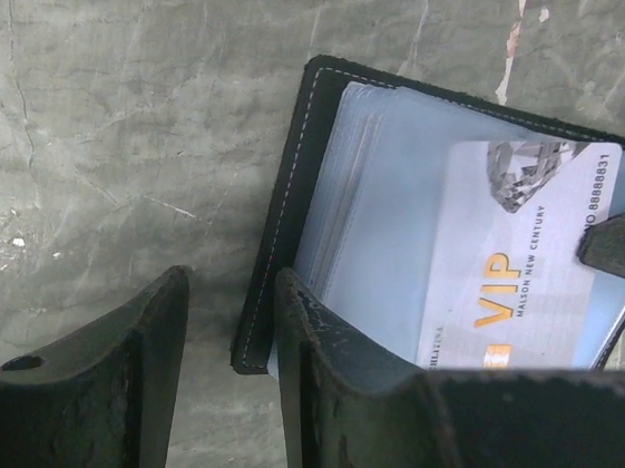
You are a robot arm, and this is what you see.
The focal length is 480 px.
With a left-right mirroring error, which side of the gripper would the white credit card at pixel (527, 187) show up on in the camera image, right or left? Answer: Left.
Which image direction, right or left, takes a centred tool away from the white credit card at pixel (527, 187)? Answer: Left.
